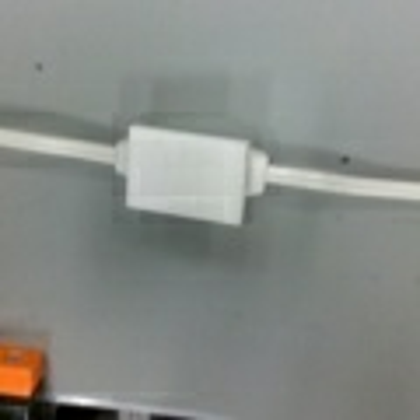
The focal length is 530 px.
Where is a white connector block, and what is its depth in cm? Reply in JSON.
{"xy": [201, 176], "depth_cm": 19.0}
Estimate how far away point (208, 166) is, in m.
0.19
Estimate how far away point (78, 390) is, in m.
0.25
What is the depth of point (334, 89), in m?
0.20
